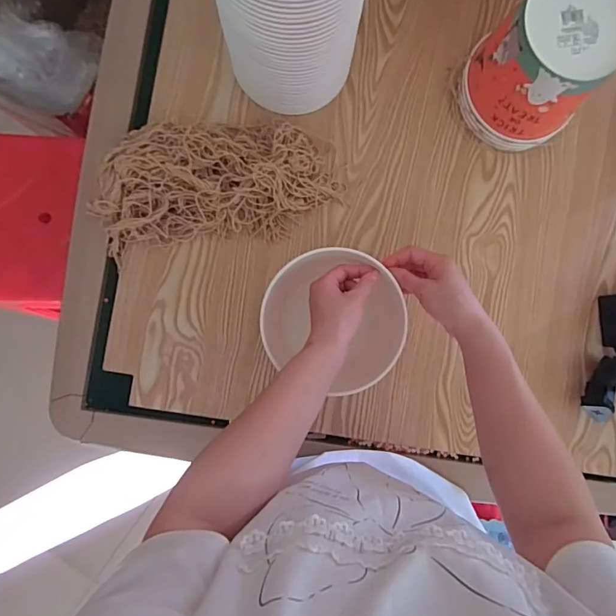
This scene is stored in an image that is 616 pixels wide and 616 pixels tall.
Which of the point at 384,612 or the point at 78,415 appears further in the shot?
the point at 78,415

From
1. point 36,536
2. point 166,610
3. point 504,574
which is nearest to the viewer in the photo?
point 166,610

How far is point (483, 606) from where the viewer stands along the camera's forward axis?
0.269 metres

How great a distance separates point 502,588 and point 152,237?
546 millimetres

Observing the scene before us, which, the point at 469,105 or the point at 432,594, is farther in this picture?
the point at 469,105

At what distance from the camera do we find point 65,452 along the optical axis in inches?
88.79

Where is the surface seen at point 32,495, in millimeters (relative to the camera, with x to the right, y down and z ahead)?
(-915, 627, 1579)

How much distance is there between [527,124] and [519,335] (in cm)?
29.0

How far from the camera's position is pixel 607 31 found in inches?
19.37

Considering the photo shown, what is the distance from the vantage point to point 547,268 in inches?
25.45

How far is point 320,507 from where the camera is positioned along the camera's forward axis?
354mm

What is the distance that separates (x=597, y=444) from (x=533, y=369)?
0.488 ft

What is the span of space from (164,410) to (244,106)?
43.3 cm

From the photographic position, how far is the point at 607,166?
2.142 feet

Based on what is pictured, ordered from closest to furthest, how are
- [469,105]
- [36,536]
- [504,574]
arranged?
1. [504,574]
2. [469,105]
3. [36,536]

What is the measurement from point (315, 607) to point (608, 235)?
2.142 ft

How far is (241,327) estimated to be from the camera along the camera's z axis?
640 mm

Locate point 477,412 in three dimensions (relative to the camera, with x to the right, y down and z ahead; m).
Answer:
(0.179, 0.110, 0.468)

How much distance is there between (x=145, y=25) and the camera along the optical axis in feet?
2.146

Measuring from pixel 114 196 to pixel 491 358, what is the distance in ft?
1.607

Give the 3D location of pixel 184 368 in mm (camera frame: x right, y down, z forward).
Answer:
(-168, 83, 634)

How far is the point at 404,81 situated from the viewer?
2.116ft

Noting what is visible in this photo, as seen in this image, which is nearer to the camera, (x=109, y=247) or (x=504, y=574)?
(x=504, y=574)
